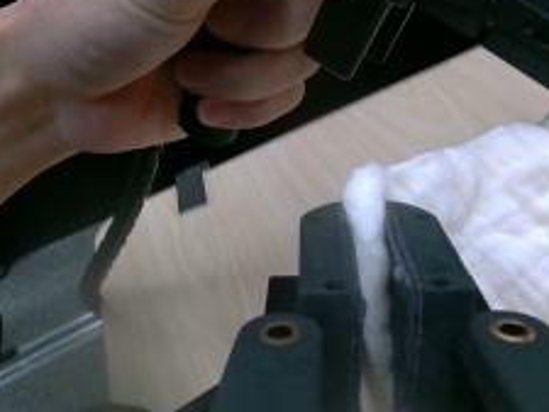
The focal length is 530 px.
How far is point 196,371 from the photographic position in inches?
10.60

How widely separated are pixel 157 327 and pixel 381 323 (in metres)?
0.233

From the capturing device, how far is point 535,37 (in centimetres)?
13.7

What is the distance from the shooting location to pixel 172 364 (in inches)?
10.91

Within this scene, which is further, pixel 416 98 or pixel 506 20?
pixel 416 98

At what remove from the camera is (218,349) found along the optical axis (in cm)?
27.4

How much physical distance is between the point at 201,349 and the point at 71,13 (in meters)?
0.177

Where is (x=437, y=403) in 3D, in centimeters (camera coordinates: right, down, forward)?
(2.4, 2.8, 7.4)

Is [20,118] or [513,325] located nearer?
[513,325]

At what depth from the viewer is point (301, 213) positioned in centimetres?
33.6

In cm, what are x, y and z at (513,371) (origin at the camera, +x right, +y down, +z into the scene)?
(2.7, 1.9, 5.8)

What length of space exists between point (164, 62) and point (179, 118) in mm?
22

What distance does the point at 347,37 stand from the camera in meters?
0.158

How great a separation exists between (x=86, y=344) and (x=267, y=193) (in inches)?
40.55

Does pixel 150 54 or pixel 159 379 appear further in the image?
pixel 159 379

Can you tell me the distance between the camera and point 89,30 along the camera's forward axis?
163 millimetres

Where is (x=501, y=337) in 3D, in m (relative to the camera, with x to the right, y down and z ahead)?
(0.028, 0.017, 0.064)

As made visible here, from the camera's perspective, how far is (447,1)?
0.140 metres

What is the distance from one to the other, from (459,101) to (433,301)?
1.088 ft

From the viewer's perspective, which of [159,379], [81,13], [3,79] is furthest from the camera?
[159,379]

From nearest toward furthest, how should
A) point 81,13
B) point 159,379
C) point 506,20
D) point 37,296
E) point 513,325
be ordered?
point 513,325 < point 506,20 < point 81,13 < point 159,379 < point 37,296

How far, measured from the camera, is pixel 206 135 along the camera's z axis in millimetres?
206

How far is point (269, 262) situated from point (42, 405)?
3.407 feet
